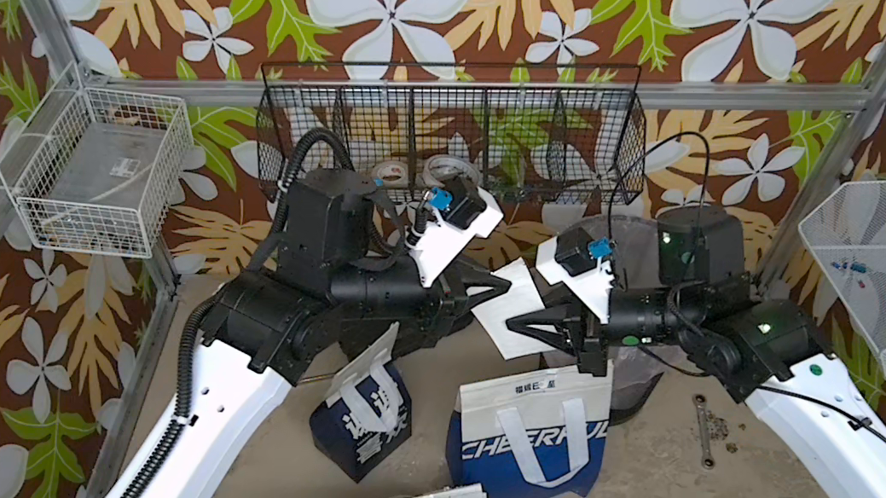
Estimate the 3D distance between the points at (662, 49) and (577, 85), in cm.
12.7
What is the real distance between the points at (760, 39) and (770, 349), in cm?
64.4
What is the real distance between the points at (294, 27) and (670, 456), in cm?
85.8
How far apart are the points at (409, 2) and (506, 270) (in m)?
0.49
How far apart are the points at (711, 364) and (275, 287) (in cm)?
35.9
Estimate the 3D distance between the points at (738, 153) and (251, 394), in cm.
95.1
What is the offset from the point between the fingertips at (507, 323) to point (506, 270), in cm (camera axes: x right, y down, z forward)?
-0.8, -4.9, -5.6
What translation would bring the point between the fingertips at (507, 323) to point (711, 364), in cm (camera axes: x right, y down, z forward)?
15.3, 3.8, -13.8
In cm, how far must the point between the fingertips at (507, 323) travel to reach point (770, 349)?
25.0
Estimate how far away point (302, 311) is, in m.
0.46
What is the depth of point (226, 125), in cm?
100.5
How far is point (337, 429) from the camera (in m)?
0.86
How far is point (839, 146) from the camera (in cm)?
101.7
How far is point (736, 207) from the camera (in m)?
1.14
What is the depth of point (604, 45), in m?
0.91
